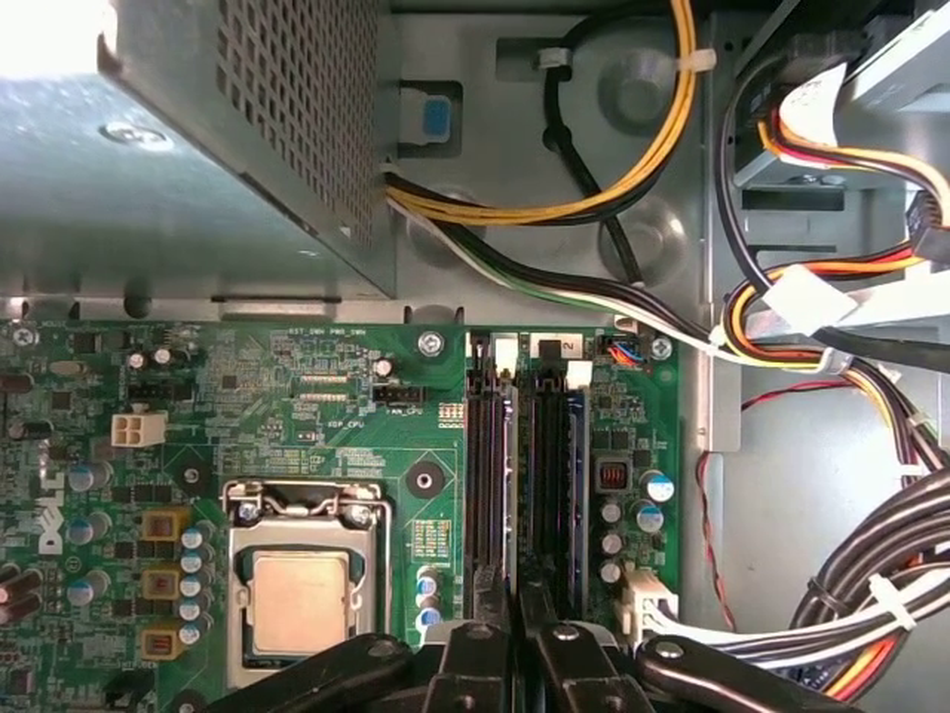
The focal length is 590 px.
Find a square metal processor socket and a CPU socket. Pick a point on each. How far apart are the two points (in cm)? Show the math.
Square metal processor socket: at (299, 612), depth ≈ 18.1 cm
CPU socket: at (308, 572), depth ≈ 18.1 cm
Offset in the image plane ≈ 1.3 cm
Depth offset = 18.1 − 18.1 = 0.0 cm
Distance = √(offset in the image plane² + depth offset²) = √(1.3² + 0.0²) = 1.3 cm
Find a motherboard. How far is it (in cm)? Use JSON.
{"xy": [235, 498], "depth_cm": 18.5}
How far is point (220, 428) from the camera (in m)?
0.188
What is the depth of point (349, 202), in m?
0.132
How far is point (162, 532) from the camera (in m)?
0.185
